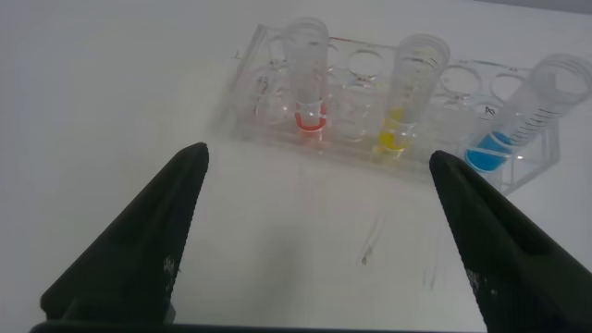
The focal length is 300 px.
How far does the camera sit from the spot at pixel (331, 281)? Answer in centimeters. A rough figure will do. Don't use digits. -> twenty-four centimetres
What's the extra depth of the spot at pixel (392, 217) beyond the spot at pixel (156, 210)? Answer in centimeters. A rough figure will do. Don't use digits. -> seventeen centimetres
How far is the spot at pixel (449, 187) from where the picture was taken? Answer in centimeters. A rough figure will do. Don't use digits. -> ten centimetres
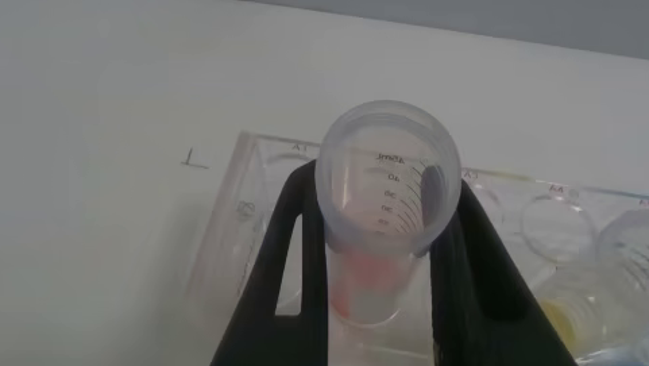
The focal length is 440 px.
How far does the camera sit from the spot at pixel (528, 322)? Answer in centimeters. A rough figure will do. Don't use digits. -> seven centimetres
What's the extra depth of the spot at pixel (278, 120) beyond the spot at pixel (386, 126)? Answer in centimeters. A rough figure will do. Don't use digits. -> eighteen centimetres
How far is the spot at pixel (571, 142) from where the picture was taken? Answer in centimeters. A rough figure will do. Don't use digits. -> twenty-eight centimetres
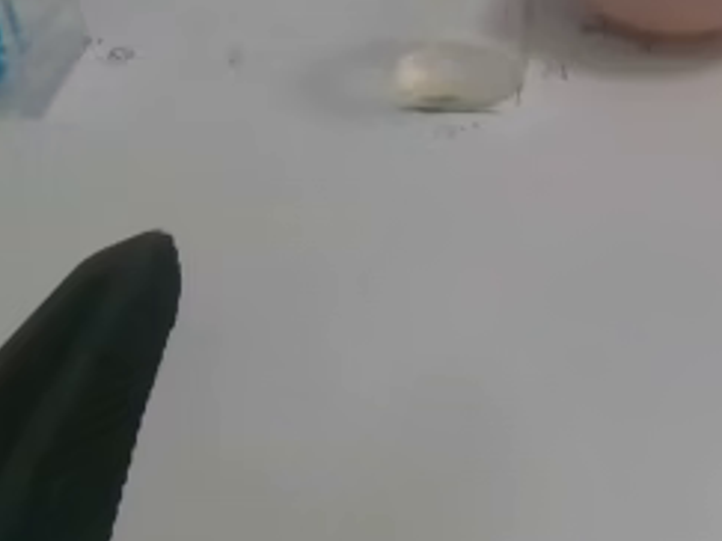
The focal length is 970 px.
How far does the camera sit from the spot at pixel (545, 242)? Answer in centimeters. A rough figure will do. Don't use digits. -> thirty-nine centimetres
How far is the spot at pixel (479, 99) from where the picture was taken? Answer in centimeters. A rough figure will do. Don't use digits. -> forty-eight centimetres
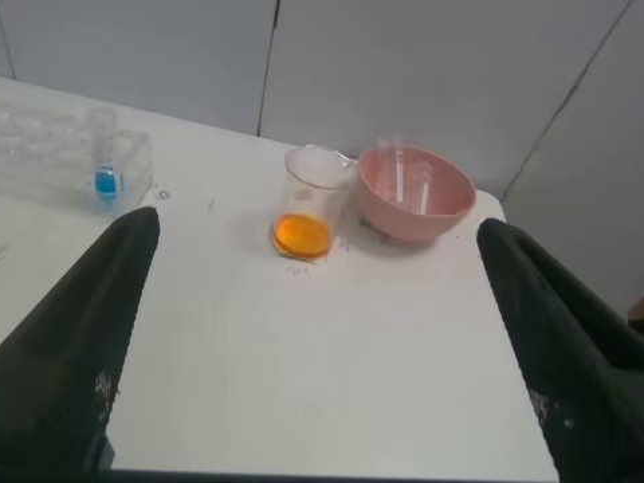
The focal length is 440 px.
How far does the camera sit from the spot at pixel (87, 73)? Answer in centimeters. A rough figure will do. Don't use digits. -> sixty-three centimetres
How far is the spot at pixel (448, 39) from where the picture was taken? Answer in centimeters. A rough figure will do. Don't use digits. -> fifty-seven centimetres
